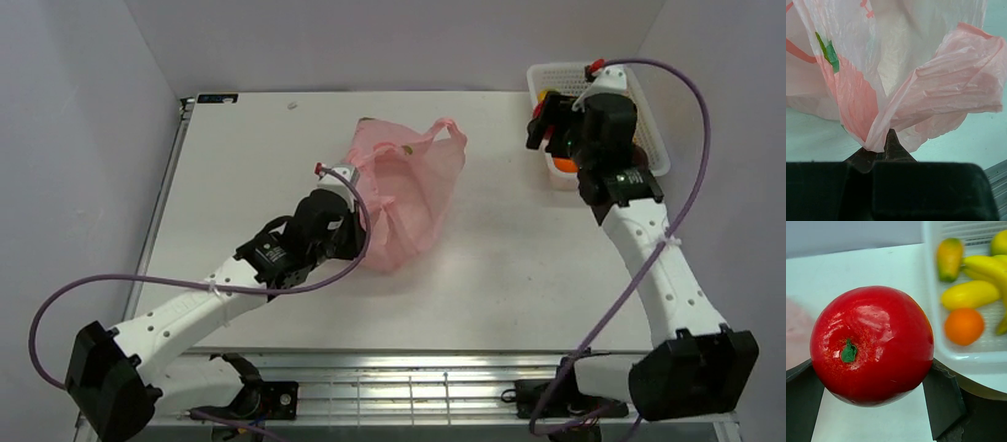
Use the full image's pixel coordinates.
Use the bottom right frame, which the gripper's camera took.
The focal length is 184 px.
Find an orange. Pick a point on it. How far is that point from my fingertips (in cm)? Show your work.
Where the fingertips would meet: at (874, 357), depth ≈ 14.9 cm
Orange: at (964, 326), depth ≈ 34.6 cm
Ahead = object depth - fingertip depth = 34.6 - 14.9 = 19.7 cm
Right of the fingertips ≈ 16.1 cm
Down from the fingertips ≈ -3.6 cm
Total distance = sqrt(ahead^2 + right^2 + down^2) = sqrt(19.7^2 + 16.1^2 + (-3.6)^2) = 25.7 cm
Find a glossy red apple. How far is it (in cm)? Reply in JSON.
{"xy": [872, 344], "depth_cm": 9.1}
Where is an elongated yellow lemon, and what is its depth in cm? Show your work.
Position in the image: (970, 294)
Edge pixels: (941, 303), (997, 288)
Apparent size = sqrt((997 - 941)^2 + (303 - 288)^2) = 58 px
True size ≈ 11.8 cm
Depth = focal length * true size / apparent size = 184 * 11.8 / 58 = 37.4 cm
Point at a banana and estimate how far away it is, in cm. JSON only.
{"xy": [1002, 272], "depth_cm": 36.3}
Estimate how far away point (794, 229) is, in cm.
48.9
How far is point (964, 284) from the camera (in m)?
0.39
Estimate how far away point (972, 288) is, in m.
0.38
